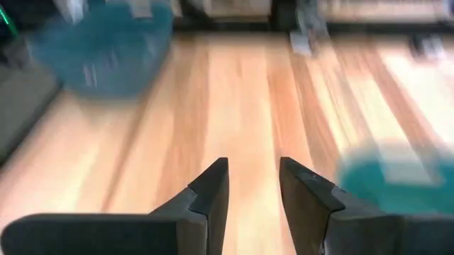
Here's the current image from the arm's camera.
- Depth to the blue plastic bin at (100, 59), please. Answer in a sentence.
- The range from the camera to the blue plastic bin at (100, 59) is 29.2 cm.
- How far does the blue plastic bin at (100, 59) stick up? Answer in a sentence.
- In this pose, the height of the blue plastic bin at (100, 59) is 8.0 cm.
